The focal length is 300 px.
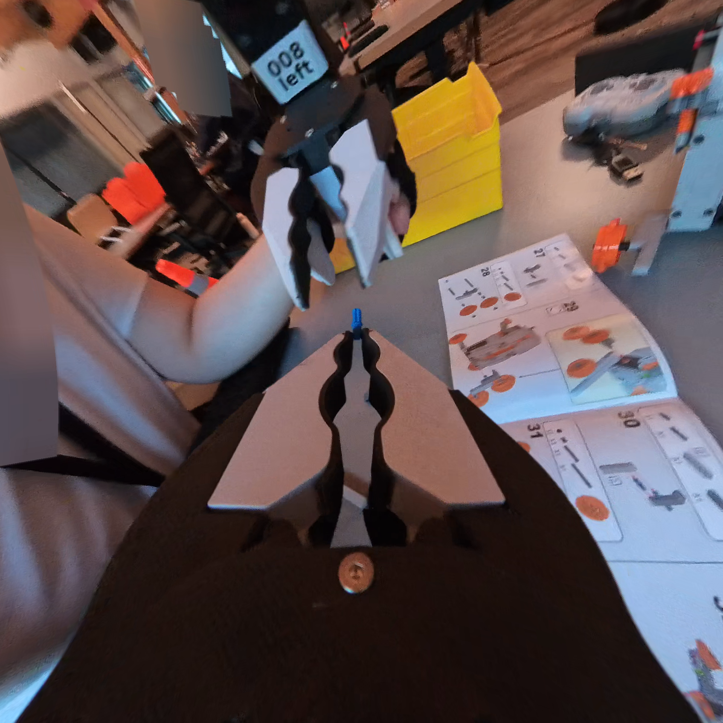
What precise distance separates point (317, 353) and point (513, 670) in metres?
0.095

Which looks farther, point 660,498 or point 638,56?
point 638,56

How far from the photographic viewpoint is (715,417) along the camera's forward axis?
0.167 metres

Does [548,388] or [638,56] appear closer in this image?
[548,388]

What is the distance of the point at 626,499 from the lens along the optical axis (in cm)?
16.1

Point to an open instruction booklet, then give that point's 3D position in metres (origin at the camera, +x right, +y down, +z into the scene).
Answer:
(548, 344), at (0.135, -0.012, 0.220)

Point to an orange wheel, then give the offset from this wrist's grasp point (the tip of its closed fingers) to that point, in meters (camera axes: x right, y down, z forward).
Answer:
[608, 246], offset (0.187, -0.073, 0.074)

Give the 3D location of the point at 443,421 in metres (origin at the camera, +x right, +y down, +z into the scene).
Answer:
(0.023, 0.017, 0.085)

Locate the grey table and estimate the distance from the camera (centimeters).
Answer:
(548, 188), 34.4 centimeters

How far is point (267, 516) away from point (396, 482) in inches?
1.13

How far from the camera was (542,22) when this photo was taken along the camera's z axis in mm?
2767

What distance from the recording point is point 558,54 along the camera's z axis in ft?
7.292

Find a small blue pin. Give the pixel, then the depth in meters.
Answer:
[356, 319], 0.150 meters

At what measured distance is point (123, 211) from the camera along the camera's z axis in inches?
101.41

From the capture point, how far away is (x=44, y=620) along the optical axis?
230 millimetres

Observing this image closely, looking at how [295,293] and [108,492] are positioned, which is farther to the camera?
[108,492]

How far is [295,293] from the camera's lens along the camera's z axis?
0.147 m

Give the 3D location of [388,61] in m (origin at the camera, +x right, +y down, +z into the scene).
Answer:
(0.108, -1.207, 1.219)

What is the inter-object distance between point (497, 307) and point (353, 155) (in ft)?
0.603

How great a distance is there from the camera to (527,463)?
73 mm

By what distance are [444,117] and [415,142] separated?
1.98 inches
